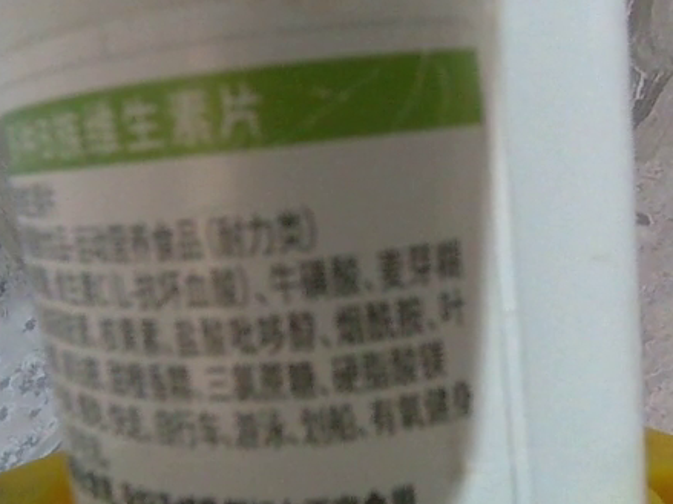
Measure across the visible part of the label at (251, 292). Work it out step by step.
True span ≈ 3.7 cm
Edge pixels: (37, 305), (480, 279)
Apparent span = √((480 - 37)² + (305 - 279)²) = 444 px
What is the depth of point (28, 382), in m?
0.562
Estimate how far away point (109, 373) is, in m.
0.047
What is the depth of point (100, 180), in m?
0.045
